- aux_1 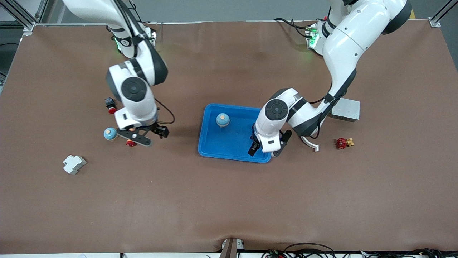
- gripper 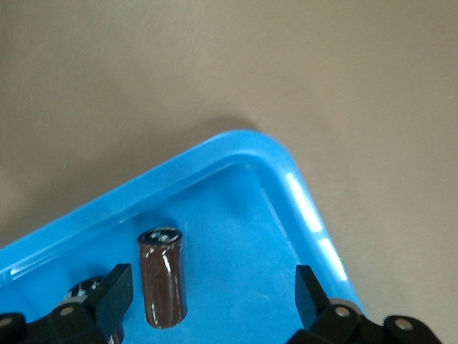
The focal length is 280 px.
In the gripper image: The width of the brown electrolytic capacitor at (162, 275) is 1 inch.
